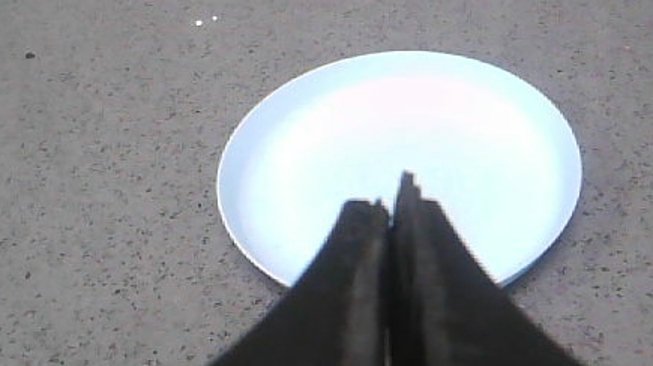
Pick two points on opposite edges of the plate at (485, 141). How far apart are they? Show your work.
Actual span ≈ 18.5 cm
Edges: (219, 168), (580, 166)
Span in pixels = √((580 - 219)² + (168 - 166)²) = 361 px
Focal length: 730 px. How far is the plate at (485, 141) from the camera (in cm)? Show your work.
Depth = focal length × actual span / span in pixels = 730 × 18.5 / 361 = 37.4 cm
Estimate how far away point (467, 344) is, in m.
0.08
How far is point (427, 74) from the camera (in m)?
0.45
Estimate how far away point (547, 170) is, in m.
0.39
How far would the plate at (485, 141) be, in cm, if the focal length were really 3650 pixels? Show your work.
Depth = focal length × actual span / span in pixels = 3650 × 18.5 / 361 = 187.0 cm
